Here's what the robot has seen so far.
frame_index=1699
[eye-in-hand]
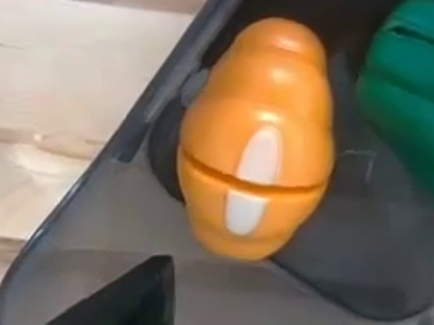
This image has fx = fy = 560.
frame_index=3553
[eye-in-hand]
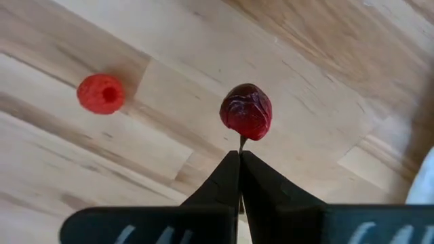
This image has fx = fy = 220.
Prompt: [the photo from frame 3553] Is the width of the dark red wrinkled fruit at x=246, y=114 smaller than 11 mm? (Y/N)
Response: N.

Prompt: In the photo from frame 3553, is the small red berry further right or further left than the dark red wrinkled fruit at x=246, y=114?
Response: Left.

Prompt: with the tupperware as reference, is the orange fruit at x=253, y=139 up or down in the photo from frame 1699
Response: Up.

